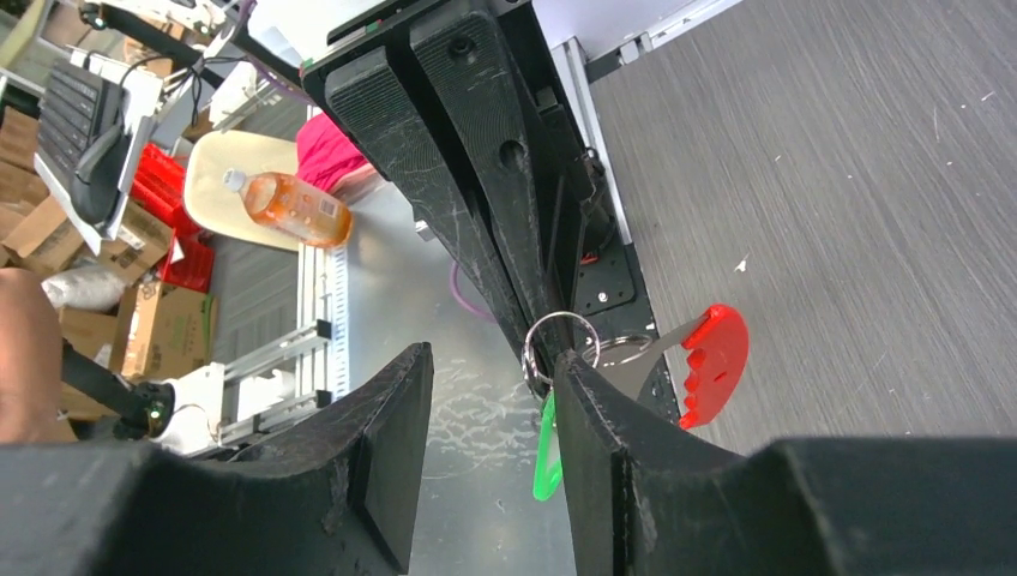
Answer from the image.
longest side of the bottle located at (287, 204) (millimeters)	202
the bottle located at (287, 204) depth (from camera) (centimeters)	77.9
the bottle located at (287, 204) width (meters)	0.085
